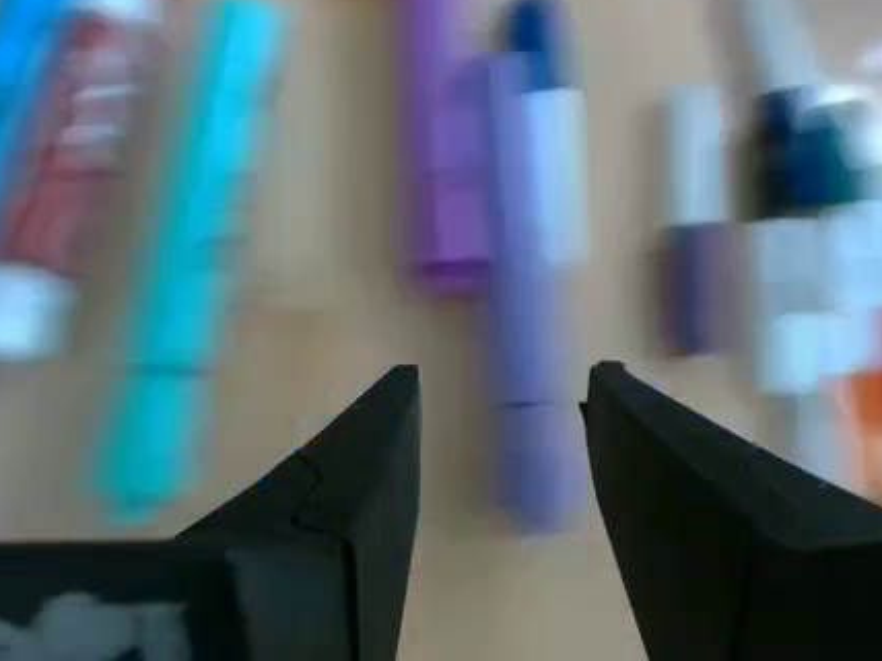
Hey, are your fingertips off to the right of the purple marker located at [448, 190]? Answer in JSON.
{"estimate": true}
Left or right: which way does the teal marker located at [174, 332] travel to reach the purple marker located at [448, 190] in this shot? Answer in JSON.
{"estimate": "right"}
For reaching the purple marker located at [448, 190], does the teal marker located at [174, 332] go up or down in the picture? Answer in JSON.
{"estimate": "up"}
